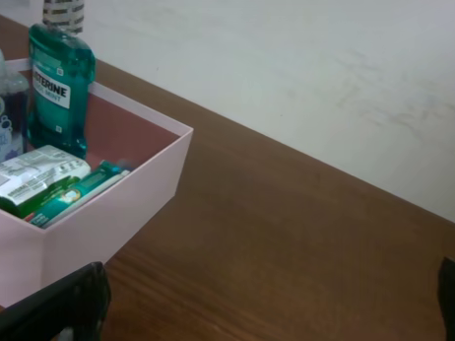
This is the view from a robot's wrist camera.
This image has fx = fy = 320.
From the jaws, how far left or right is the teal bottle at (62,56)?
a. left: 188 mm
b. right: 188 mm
a. left: 188 mm

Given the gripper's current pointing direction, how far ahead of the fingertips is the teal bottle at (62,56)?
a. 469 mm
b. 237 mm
b. 237 mm

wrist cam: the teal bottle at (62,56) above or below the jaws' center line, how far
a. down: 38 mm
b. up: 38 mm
b. up: 38 mm

